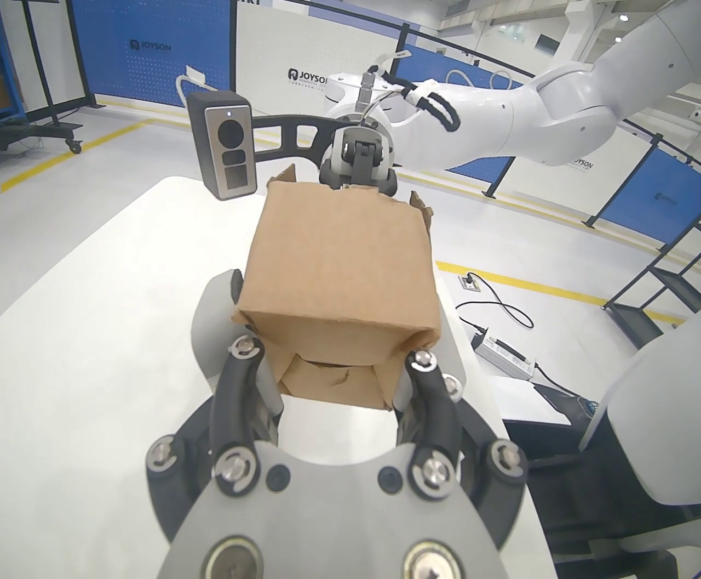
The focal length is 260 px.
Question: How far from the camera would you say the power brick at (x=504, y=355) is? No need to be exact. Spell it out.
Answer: One hundred seventeen centimetres.

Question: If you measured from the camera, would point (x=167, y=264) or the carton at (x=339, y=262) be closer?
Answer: The carton at (x=339, y=262).

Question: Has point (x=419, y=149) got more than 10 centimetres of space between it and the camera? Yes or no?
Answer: Yes.

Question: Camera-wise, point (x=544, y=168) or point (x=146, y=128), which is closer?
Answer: Point (x=146, y=128).

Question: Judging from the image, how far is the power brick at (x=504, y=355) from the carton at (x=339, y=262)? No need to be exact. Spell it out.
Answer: One hundred thirty-five centimetres.

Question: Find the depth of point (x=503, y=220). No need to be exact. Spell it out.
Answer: Two hundred fifty-eight centimetres.

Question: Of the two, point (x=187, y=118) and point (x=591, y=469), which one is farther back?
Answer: Point (x=187, y=118).

